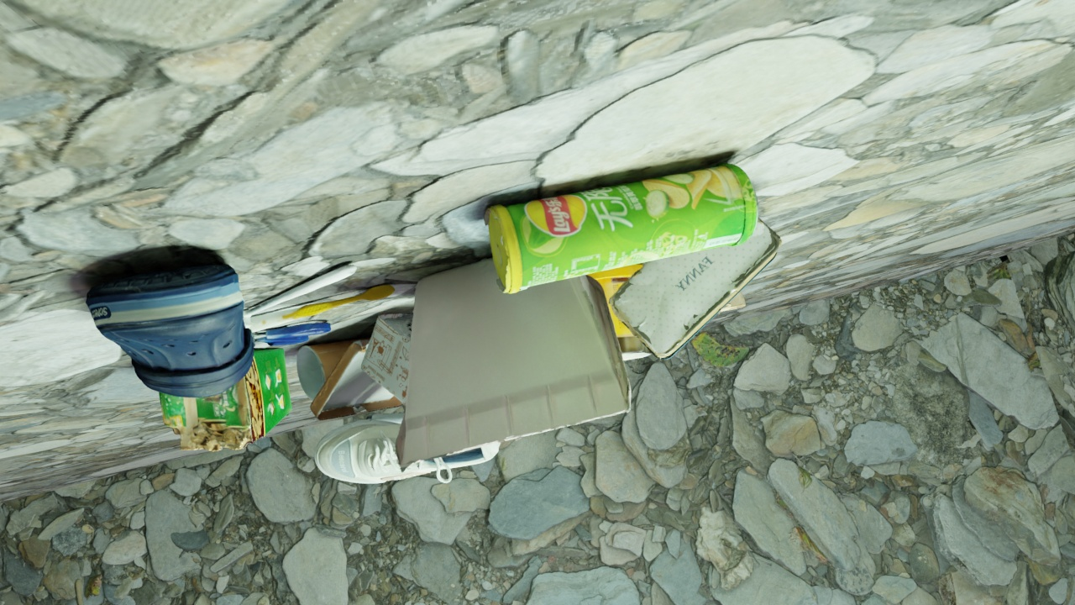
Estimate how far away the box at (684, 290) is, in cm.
77.6
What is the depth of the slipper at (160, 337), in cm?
62.3
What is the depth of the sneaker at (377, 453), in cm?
98.2
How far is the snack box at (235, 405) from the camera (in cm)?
88.6
